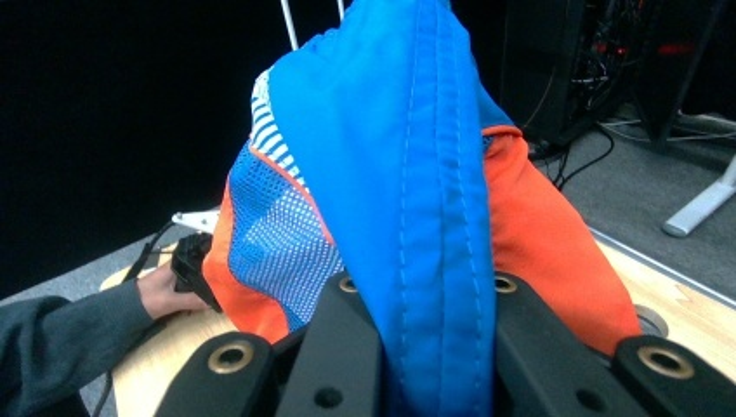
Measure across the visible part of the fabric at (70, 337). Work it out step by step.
Physical size: about 10.8 cm
Edges: (64, 299), (80, 388)
Apparent size = sqrt((80 - 64)^2 + (388 - 299)^2) = 90 px
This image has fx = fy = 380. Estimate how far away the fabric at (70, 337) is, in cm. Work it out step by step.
Distance = focal length * physical size / apparent size = 380 * 10.8 / 90 = 45.6 cm
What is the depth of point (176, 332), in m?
0.498
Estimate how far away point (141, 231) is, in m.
1.367
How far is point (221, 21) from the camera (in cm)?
114.2
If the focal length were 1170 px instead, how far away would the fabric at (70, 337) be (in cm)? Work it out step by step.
Distance = focal length * physical size / apparent size = 1170 * 10.8 / 90 = 140.4 cm
